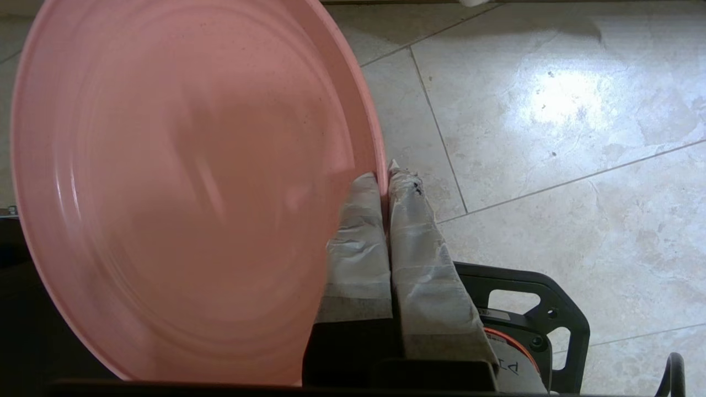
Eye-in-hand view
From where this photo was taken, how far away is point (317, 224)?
About 15.9cm from the camera.

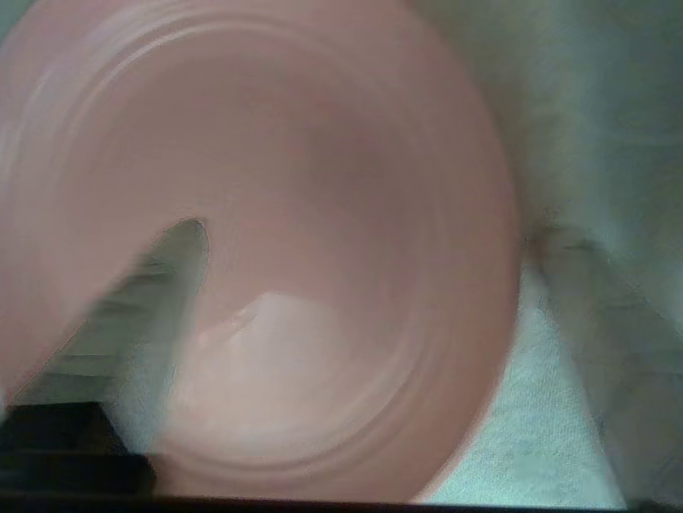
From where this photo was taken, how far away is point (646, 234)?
About 11.4cm from the camera.

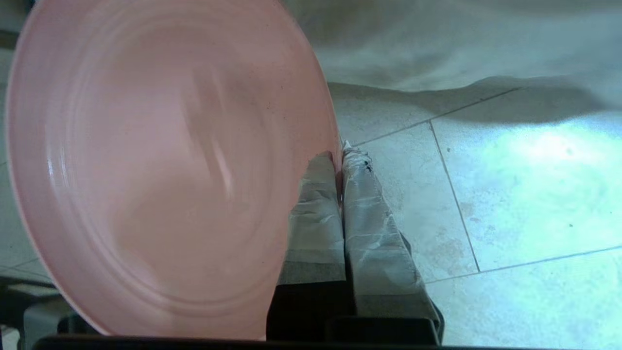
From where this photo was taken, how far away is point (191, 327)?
About 17.7cm from the camera.

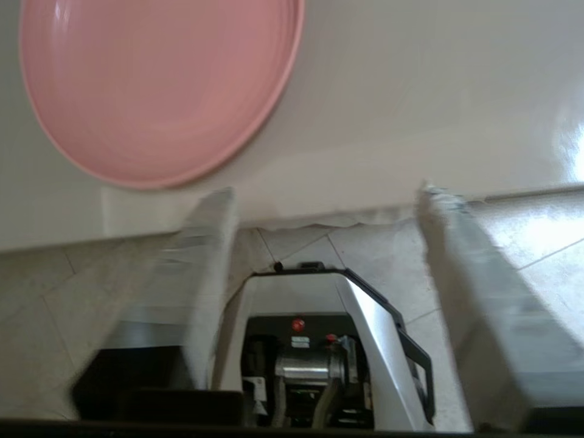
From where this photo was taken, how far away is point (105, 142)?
About 26.7cm from the camera.

